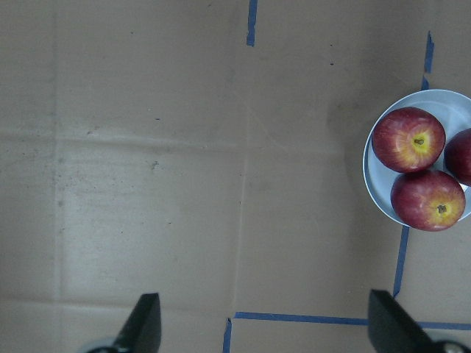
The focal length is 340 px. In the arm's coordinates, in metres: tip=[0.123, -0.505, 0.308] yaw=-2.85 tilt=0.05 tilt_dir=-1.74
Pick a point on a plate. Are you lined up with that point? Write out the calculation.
Plate: at (452, 109)
Where the gripper would land: (241, 203)
Offset right in the image ~ 0.283 m
Offset up in the image ~ 0.121 m
Image right, in the arm's axes = (cos(yaw), sin(yaw)) = (cos(-2.85), sin(-2.85)) = (-0.958, -0.287)
Image up, in the arm's axes = (-sin(yaw), cos(yaw)) = (0.287, -0.958)
Move = offset right * image right + offset up * image up = 0.283 * (-0.958, -0.287) + 0.121 * (0.287, -0.958) = (-0.236, -0.197) m
Goal = tip + move = (0.123, -0.505) + (-0.236, -0.197) = (-0.113, -0.702) m
Length of the move = sqrt((-0.236)**2 + (-0.197)**2) = 0.307 m
Lined up (within 0.02 m)? 0.307 >= 0.02, so no
